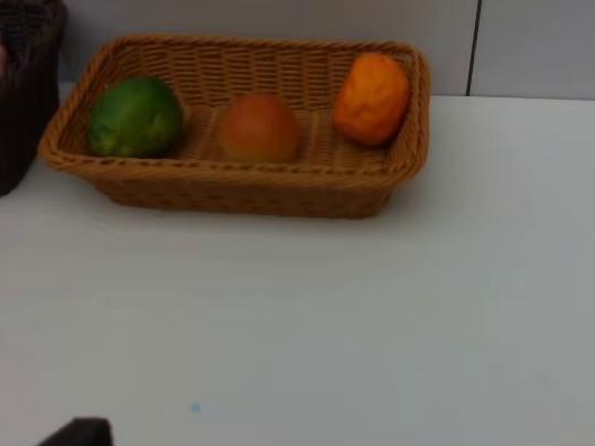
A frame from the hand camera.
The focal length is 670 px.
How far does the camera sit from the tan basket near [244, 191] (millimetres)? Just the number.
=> 525
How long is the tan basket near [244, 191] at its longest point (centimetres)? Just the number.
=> 30.0
